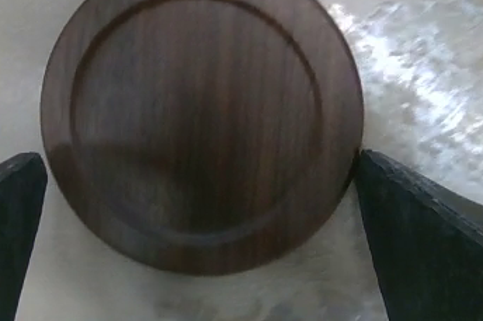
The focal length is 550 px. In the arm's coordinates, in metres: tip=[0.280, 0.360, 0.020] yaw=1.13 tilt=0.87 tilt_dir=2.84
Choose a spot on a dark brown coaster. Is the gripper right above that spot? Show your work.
Dark brown coaster: pixel (201, 112)
Spot straight below the gripper: (200, 164)
Error right in the picture ≈ 0.001 m
Error up in the picture ≈ 0.015 m
Picture right, in the arm's axes = (cos(yaw), sin(yaw)) = (cos(1.13), sin(1.13)) = (0.427, 0.904)
Picture up, in the arm's axes = (-sin(yaw), cos(yaw)) = (-0.904, 0.427)
Move = error right × picture right + error up × picture up = 0.001 × (0.427, 0.904) + 0.015 × (-0.904, 0.427) = (-0.013, 0.007) m
Target = tip + move = (0.280, 0.360) + (-0.013, 0.007) = (0.267, 0.367) m
Length of the move = √((-0.013)² + 0.007²) = 0.015 m
Lined up (within 0.02 m)? 0.015 < 0.02, so yes
